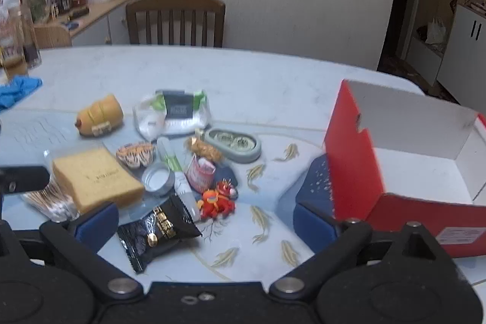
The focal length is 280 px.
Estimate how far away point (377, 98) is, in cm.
34.7
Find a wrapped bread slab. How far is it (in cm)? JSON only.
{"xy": [98, 178], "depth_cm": 30.8}
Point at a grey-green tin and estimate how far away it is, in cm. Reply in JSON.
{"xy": [232, 143], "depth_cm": 38.6}
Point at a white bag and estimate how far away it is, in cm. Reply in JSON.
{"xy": [173, 111], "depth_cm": 41.1}
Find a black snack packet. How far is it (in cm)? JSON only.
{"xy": [158, 231], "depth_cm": 25.8}
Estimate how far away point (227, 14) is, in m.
1.23
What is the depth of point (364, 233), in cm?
7.8
